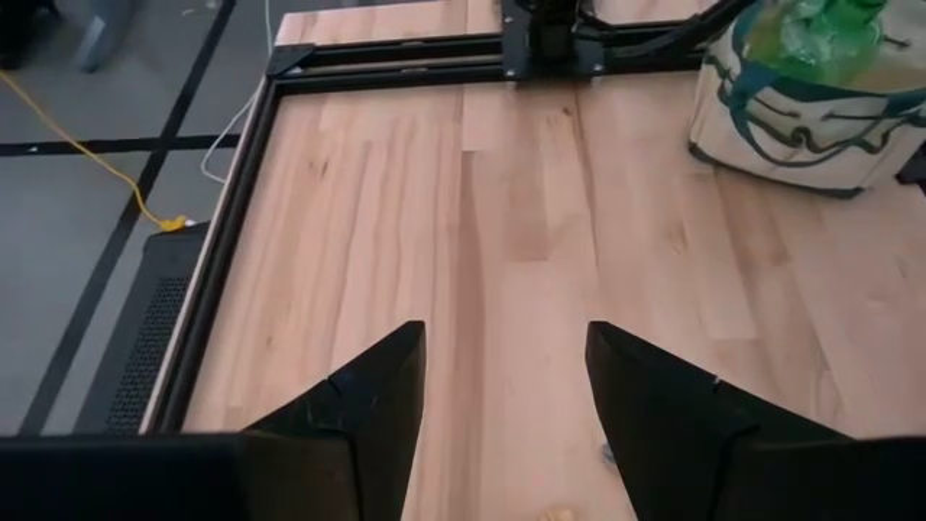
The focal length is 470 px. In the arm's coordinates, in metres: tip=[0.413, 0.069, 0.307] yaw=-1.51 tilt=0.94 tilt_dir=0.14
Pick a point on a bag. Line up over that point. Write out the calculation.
Bag: at (825, 138)
Spot straight below the gripper: (527, 508)
Offset right in the picture ≈ 0.275 m
Offset up in the picture ≈ 0.265 m
Picture right, in the arm's axes = (cos(yaw), sin(yaw)) = (cos(-1.51), sin(-1.51)) = (0.061, -0.998)
Picture up, in the arm's axes = (-sin(yaw), cos(yaw)) = (0.998, 0.061)
Move = offset right * picture right + offset up * picture up = 0.275 * (0.061, -0.998) + 0.265 * (0.998, 0.061) = (0.281, -0.258) m
Target = tip + move = (0.413, 0.069) + (0.281, -0.258) = (0.694, -0.189) m
Distance to move = sqrt(0.281^2 + (-0.258)^2) = 0.381 m
Lined up to begin with (within 0.02 m)? 0.381 >= 0.02, so no
